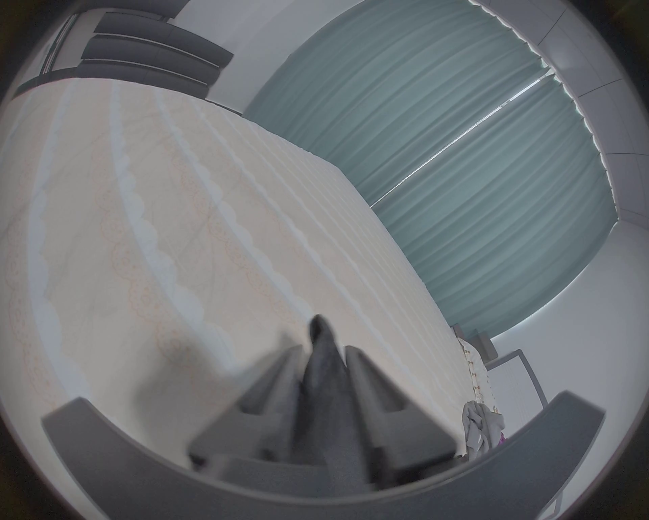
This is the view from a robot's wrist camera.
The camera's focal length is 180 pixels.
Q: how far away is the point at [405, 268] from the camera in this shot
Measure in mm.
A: Close to 739 mm.
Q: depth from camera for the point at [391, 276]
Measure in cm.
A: Looks like 47.4 cm.
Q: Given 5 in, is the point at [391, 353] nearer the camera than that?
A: Nope.
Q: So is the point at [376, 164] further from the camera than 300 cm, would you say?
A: Nope.
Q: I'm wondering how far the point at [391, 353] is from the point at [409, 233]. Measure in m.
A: Roughly 1.210 m.
